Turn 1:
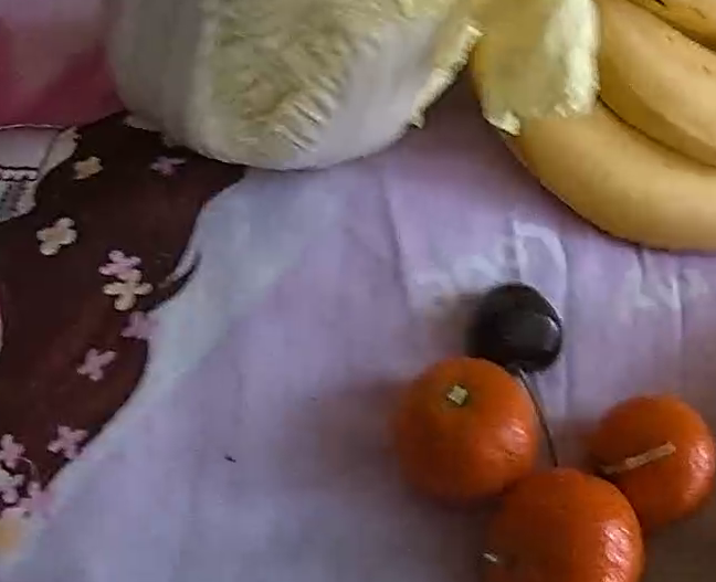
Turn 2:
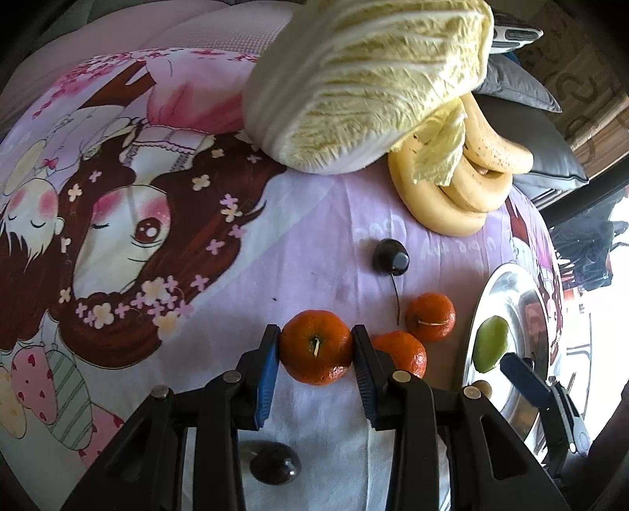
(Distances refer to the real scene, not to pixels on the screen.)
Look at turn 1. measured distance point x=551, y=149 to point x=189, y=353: 13 centimetres.
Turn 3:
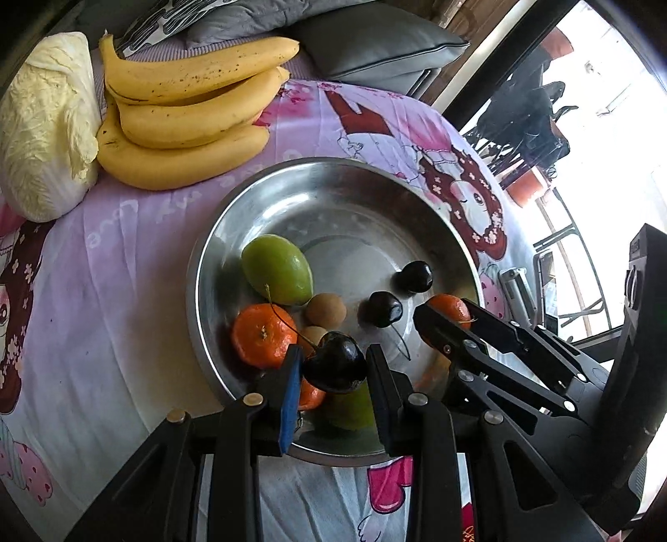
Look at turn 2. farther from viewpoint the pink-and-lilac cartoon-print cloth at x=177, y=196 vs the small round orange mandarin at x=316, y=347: The pink-and-lilac cartoon-print cloth.
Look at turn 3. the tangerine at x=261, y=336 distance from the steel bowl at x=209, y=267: 6 centimetres.
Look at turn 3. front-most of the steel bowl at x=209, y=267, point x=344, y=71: The steel bowl at x=209, y=267.
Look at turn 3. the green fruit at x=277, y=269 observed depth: 15 centimetres.
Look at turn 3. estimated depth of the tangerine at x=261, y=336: 14 centimetres.
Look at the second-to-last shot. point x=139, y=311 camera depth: 12 centimetres.
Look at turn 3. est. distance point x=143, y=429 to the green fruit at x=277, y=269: 15 centimetres.
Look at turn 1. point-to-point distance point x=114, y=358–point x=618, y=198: 17 centimetres.
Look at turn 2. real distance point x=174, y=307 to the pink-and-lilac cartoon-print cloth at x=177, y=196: 7 centimetres.
